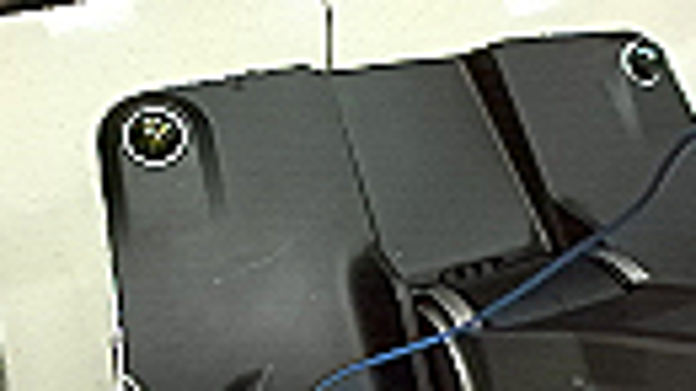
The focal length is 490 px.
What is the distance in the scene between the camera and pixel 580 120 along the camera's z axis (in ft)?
1.796

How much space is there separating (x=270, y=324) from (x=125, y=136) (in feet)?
0.684

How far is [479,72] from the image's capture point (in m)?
0.566

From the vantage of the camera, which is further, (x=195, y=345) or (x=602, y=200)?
(x=602, y=200)

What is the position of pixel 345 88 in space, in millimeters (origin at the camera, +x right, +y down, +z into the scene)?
(-3, -117, 525)

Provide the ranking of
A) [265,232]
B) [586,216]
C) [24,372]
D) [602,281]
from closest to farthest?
[602,281], [265,232], [586,216], [24,372]

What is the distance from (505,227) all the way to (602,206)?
10.7 centimetres

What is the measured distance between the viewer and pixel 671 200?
55.0 centimetres

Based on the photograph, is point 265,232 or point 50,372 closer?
point 265,232

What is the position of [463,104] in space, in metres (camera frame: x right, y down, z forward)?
(0.131, -0.104, 0.554)

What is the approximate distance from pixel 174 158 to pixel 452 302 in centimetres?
27.0

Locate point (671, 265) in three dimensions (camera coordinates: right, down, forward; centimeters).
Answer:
(34.8, 7.5, 53.2)

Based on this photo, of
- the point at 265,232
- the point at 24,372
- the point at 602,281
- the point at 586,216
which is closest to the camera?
the point at 602,281

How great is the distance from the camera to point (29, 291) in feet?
2.034

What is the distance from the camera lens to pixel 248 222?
438 millimetres

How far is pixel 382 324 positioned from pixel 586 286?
6.48 inches

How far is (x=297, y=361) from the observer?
0.413 metres

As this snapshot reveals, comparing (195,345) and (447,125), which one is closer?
(195,345)

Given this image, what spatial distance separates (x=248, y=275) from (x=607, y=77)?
0.465 m

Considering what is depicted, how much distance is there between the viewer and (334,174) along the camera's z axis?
0.463m

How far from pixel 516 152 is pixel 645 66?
197 millimetres

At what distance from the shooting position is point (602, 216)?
517 millimetres

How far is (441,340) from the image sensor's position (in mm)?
347
